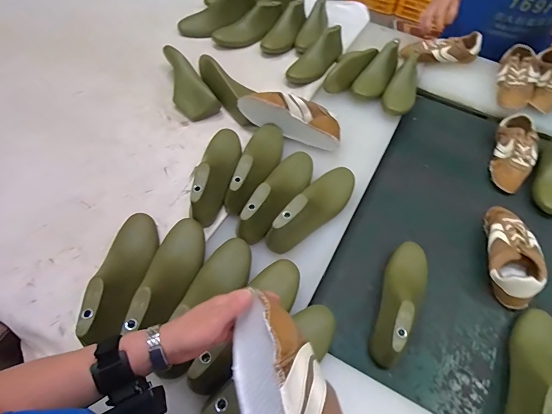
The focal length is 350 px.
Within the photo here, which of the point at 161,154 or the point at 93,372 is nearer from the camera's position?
the point at 93,372

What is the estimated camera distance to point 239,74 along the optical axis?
41.20 inches

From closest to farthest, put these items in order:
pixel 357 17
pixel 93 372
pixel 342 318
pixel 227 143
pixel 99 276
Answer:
1. pixel 93 372
2. pixel 99 276
3. pixel 342 318
4. pixel 227 143
5. pixel 357 17

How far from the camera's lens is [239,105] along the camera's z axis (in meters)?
0.816

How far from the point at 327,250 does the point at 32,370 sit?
500 mm

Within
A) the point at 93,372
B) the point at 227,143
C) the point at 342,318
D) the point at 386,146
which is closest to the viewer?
the point at 93,372

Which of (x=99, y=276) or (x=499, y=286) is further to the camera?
(x=499, y=286)

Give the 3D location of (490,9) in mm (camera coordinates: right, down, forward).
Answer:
(713, -657, 1166)

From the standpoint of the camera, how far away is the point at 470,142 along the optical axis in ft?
3.314

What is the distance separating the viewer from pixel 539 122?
0.963 m

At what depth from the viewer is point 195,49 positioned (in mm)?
1098

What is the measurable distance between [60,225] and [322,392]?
24.90 inches

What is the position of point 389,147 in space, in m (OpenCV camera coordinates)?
(0.293, -0.154, 0.904)

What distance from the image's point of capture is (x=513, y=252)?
70.9 centimetres

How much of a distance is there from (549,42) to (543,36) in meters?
0.028

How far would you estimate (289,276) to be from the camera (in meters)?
0.618

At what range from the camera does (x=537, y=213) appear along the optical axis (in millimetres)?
847

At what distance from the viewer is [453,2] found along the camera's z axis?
105.0 centimetres

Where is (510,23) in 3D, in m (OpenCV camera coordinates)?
(0.743, -0.579, 1.106)

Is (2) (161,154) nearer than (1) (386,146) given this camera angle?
Yes

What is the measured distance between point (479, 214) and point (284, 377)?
72.1 cm

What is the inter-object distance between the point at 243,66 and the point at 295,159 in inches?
17.49

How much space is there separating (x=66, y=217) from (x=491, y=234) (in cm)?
89.0
